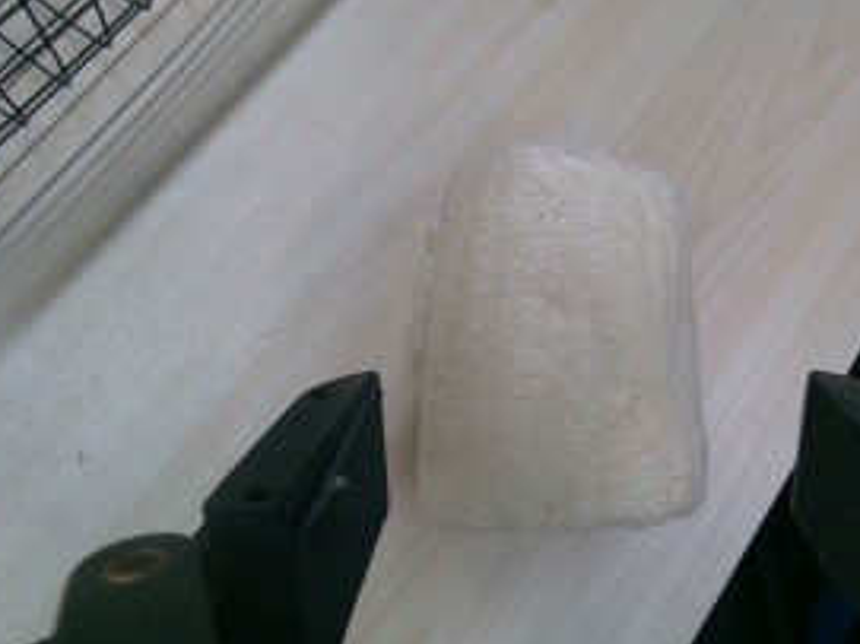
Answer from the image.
Input: Give your best guess for how wide the loofah located at (x=563, y=334) is. Measure in millimeters. Answer in JSON.
Output: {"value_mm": 58}
Input: what is distance of the loofah located at (x=563, y=334) to the camera
Measure in millimeters. Answer in JSON.
Output: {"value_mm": 134}
